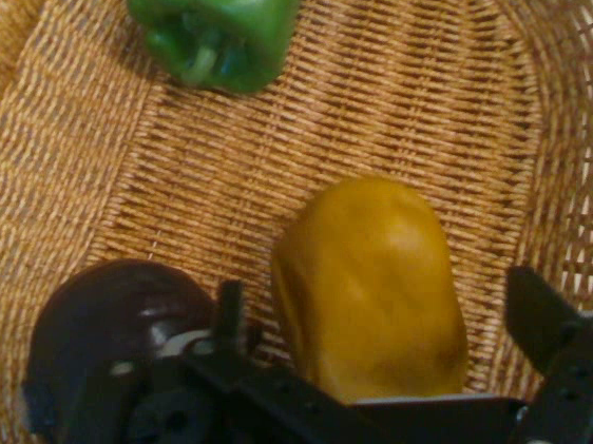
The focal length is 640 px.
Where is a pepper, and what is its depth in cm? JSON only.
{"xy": [216, 0], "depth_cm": 23.5}
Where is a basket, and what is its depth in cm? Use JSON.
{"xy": [439, 72], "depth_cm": 28.1}
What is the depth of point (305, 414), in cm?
10.3
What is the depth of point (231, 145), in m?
0.282
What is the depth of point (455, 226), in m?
0.261
